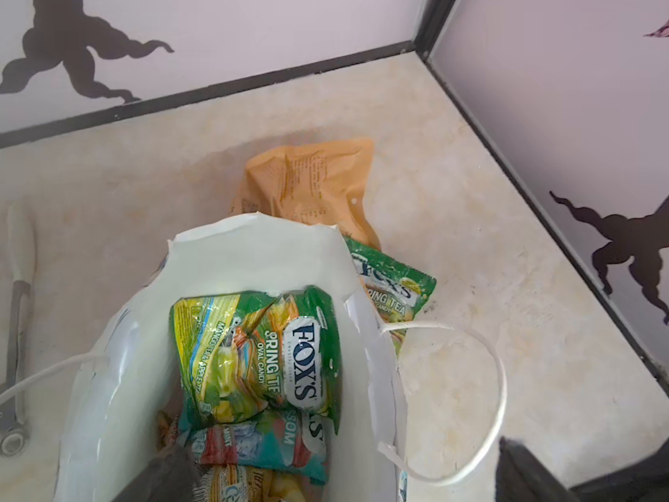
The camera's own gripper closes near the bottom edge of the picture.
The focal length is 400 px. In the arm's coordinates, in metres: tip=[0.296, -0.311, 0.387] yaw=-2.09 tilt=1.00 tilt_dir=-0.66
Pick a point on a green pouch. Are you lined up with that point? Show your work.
Green pouch: pixel (258, 345)
Spot straight below the gripper: (260, 482)
Gap right in the picture ≈ -0.014 m
Gap up in the picture ≈ 0.097 m
Picture right, in the arm's axes = (cos(yaw), sin(yaw)) = (cos(-2.09), sin(-2.09)) = (-0.496, -0.868)
Picture up, in the arm's axes = (-sin(yaw), cos(yaw)) = (0.868, -0.496)
Move = gap right × picture right + gap up × picture up = -0.014 × (-0.496, -0.868) + 0.097 × (0.868, -0.496) = (0.091, -0.036) m
Target = tip + move = (0.296, -0.311) + (0.091, -0.036) = (0.387, -0.347) m
Distance to move = √(0.091² + (-0.036)²) = 0.098 m
Lined up (within 0.02 m)? 0.098 ≥ 0.02, so no
